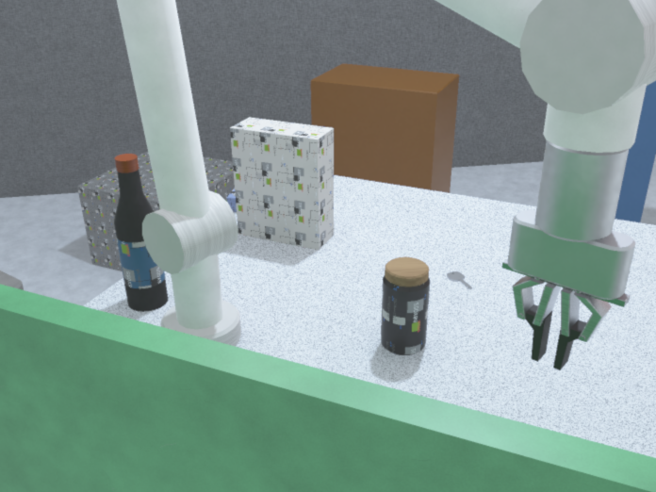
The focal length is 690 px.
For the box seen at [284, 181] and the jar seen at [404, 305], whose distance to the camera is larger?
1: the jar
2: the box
2

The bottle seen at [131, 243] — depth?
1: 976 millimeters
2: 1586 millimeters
1

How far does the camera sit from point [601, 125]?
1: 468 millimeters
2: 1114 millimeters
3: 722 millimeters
1

